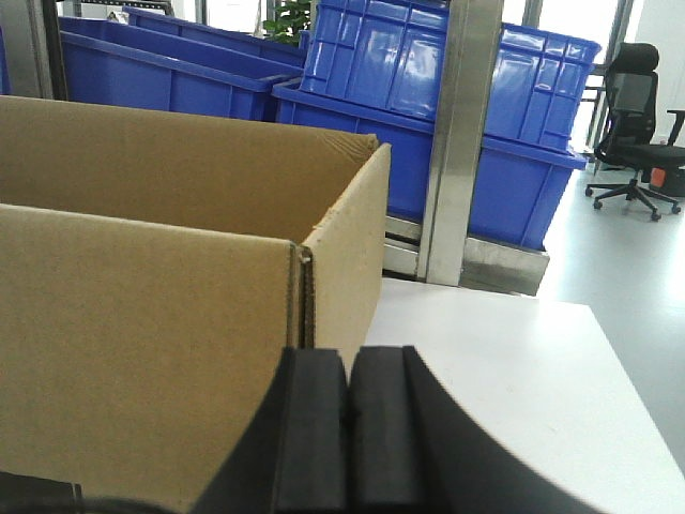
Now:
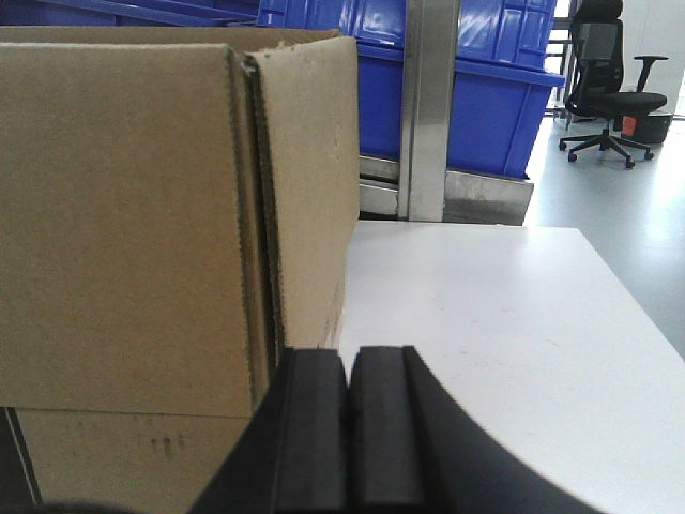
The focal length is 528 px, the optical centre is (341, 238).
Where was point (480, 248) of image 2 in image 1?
[492, 320]
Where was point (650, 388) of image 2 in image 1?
[638, 487]
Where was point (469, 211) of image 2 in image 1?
[486, 275]
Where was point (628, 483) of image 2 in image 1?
out of view
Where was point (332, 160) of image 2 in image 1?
[361, 267]
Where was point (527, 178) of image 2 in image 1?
[543, 250]
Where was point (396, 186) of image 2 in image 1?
[417, 248]
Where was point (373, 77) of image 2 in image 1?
[403, 146]
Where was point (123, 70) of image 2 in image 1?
[209, 252]
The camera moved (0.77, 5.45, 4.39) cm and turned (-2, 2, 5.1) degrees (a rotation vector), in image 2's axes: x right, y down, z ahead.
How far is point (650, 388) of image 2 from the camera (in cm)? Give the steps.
In image 1: (638, 487)
Lens distortion: small
Corrected for the turn = (638, 487) rotated by (2, -2, -5.1) degrees = (629, 435)
Disparity in y = 435 − 388 = 47 px
Pixels from centre = 435 − 238 = 197 px
Depth = (focal length × move down − pixels from centre × move ahead) ÷ disparity = (528 × 5.45 − 197 × 4.39) ÷ 47 = (2877.6 − 864.83) ÷ 47 = 2012.77 ÷ 47 = 42.8 cm
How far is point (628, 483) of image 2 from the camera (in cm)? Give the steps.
In image 1: out of view, so can't triangulate
Estimated depth ≈ 34.2 cm
